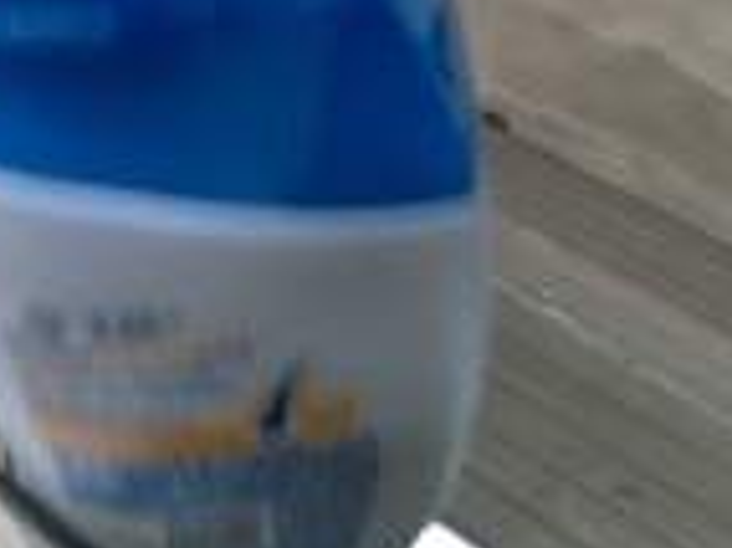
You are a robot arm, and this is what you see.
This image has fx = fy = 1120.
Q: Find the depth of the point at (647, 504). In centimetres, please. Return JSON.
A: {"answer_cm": 22.9}
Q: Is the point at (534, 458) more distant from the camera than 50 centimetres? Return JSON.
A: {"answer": false}
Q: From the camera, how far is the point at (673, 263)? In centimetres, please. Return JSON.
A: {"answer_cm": 25.8}
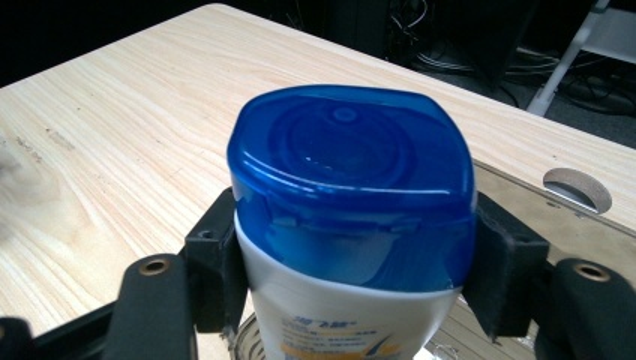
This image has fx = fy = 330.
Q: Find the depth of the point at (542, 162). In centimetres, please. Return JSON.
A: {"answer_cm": 28.6}
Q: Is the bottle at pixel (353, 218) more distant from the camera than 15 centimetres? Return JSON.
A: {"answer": false}
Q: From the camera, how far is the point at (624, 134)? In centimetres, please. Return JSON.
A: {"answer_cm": 127.1}
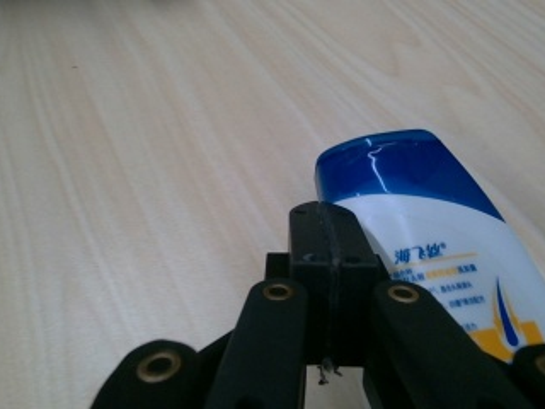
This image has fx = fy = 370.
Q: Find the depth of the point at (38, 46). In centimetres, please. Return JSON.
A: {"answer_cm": 21.4}
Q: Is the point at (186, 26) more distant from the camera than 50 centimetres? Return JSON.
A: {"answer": false}
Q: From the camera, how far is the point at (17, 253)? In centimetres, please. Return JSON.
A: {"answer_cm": 15.4}
